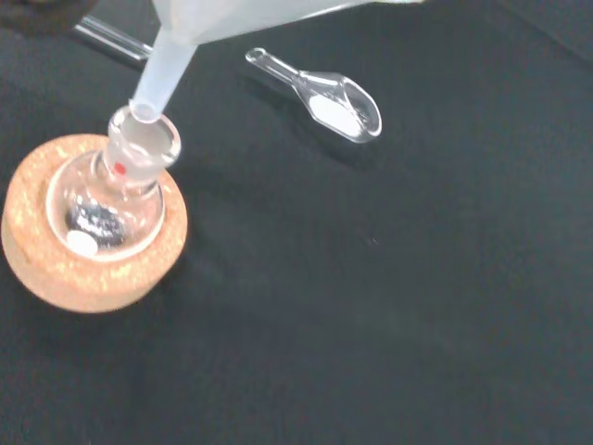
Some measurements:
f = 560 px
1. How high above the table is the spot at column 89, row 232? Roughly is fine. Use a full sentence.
Measured up from the table, the spot at column 89, row 232 is at 0.04 m.
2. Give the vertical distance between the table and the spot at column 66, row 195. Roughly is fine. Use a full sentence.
Measured up from the table, the spot at column 66, row 195 is at 0.04 m.
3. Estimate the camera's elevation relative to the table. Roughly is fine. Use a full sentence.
The lens's height over the table is 0.27 m.
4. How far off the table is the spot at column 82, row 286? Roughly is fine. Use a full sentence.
Measured up from the table, the spot at column 82, row 286 is at 0.03 m.
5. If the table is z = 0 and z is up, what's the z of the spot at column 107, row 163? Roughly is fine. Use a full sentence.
Measured up from the table, the spot at column 107, row 163 is at 0.07 m.
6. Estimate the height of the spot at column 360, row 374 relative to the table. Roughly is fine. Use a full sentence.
Relative to the table, the height of the spot at column 360, row 374 is 0.00 m.
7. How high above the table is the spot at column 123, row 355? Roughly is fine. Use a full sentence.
Relative to the table, the height of the spot at column 123, row 355 is 0.00 m.
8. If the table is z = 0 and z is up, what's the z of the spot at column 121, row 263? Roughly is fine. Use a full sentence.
The spot at column 121, row 263 is 0.03 m above the table.
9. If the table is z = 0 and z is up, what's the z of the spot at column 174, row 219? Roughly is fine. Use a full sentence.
Relative to the table, the height of the spot at column 174, row 219 is 0.03 m.
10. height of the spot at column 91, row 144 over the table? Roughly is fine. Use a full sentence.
The spot at column 91, row 144 is 0.03 m above the table.
